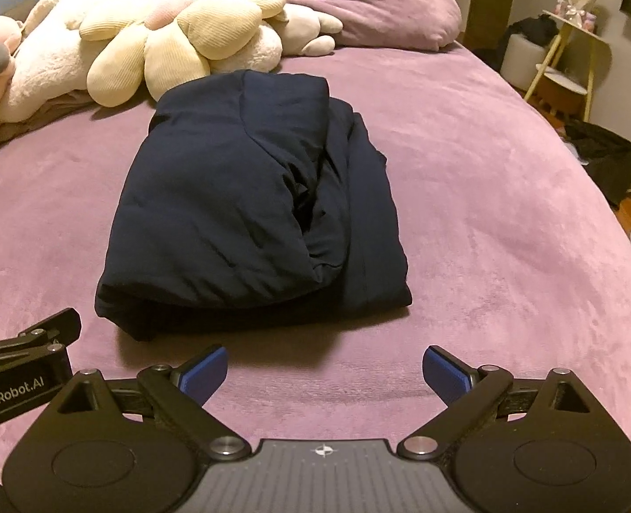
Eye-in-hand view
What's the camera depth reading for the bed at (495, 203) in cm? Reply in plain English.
The photo places the bed at (495, 203) at a depth of 37.0 centimetres.

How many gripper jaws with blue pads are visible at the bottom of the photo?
There are two gripper jaws with blue pads.

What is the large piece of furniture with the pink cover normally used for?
It is normally used for sleeping or resting.

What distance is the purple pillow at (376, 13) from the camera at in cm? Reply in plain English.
The depth of the purple pillow at (376, 13) is 70.1 centimetres.

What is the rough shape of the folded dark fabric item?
It is roughly rectangular with soft, rounded edges.

